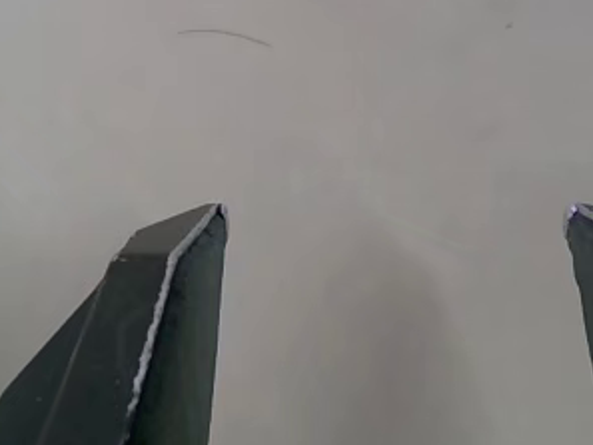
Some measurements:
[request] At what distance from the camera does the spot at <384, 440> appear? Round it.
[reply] around 12 cm
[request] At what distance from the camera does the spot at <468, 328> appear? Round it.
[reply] around 14 cm
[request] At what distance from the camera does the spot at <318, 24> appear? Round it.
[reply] around 17 cm
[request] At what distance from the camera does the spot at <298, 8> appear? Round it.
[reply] around 17 cm
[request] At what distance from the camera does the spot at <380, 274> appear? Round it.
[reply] around 14 cm
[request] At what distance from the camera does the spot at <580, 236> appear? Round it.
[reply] around 10 cm
